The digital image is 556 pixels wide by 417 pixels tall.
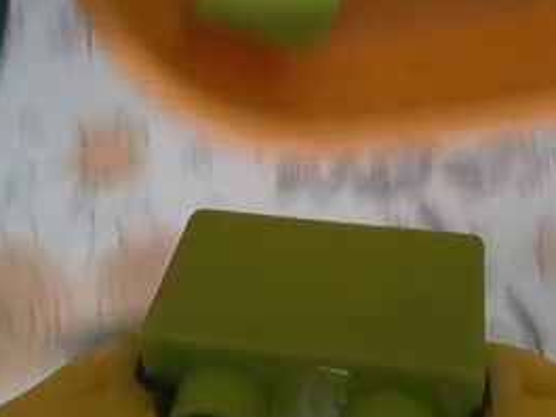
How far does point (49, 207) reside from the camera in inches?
8.67

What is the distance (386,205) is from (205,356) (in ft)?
0.526

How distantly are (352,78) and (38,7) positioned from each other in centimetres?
8.2

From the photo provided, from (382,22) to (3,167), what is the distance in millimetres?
107

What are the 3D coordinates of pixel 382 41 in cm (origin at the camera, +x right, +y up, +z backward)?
(2.8, 4.5, -21.6)

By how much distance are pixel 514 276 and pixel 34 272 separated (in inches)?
5.45

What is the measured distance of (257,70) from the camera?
194 millimetres

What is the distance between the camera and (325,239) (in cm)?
9.3

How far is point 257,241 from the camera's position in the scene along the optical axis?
3.63 inches

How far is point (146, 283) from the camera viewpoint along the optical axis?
230 mm

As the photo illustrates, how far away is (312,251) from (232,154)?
0.137 meters

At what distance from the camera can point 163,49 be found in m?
0.170

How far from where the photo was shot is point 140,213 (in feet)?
0.737

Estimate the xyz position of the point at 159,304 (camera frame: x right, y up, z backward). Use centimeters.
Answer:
(-1.2, -0.9, -8.6)

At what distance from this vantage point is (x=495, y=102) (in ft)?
0.554

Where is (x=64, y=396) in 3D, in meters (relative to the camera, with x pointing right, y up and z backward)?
(-0.021, -0.018, -0.083)

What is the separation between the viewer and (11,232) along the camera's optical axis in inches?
8.66
